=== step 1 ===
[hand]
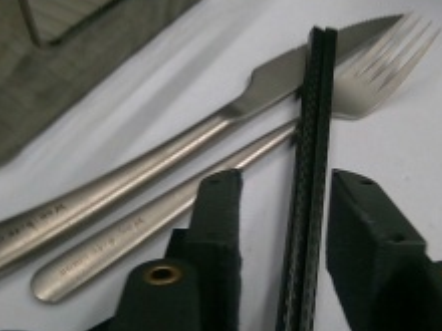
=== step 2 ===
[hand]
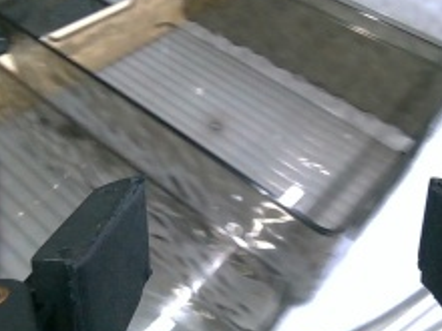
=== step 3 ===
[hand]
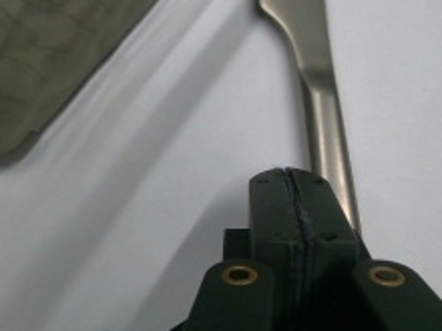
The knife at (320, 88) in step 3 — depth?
0.128 metres

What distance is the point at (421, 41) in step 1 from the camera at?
0.227 metres

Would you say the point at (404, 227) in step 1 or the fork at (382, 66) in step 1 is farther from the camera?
the fork at (382, 66) in step 1

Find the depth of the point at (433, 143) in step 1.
0.184 metres

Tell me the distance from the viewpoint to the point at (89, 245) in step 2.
0.070 metres

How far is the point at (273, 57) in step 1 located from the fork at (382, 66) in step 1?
0.053 metres

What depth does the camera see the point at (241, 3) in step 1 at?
0.239 metres

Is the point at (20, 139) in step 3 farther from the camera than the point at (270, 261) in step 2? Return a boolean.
false

